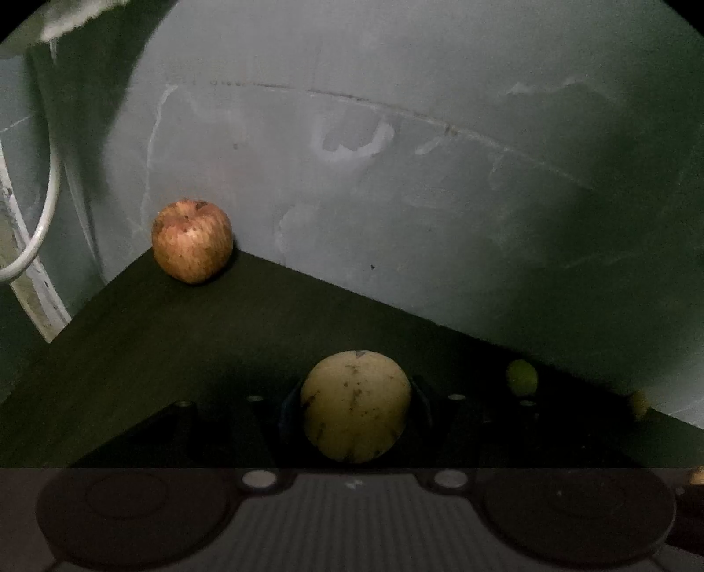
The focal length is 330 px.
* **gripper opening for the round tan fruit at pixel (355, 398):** 4 cm
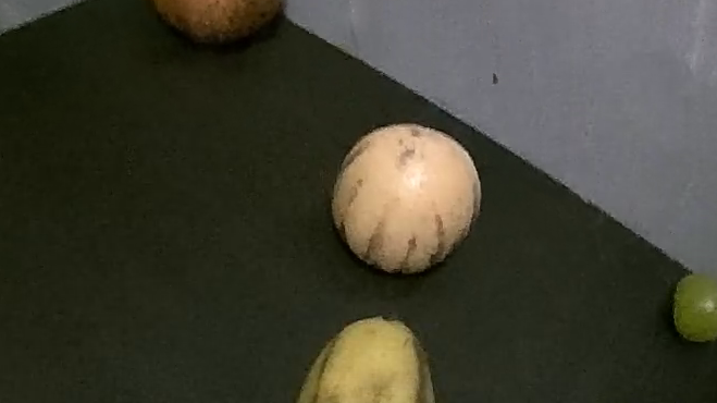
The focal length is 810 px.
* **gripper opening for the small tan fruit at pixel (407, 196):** 5 cm
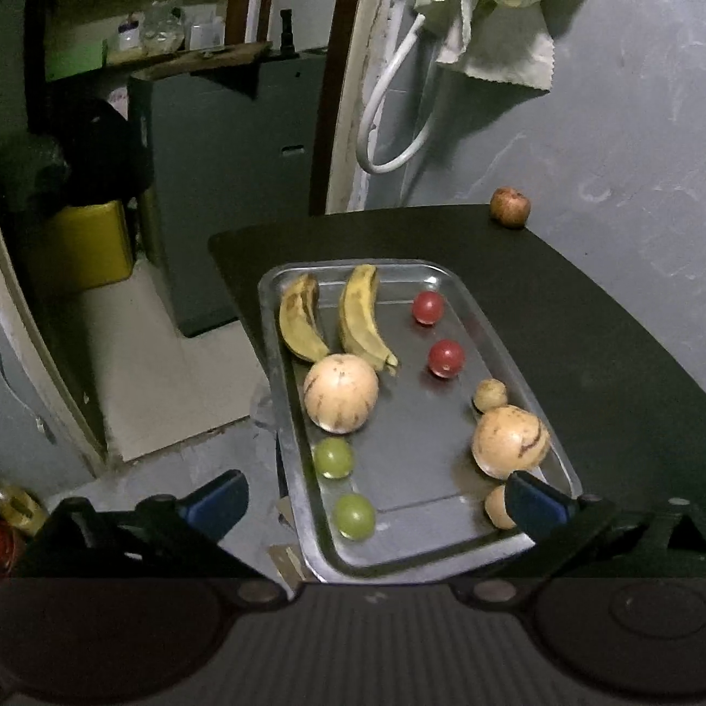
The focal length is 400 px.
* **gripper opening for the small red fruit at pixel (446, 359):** 3 cm
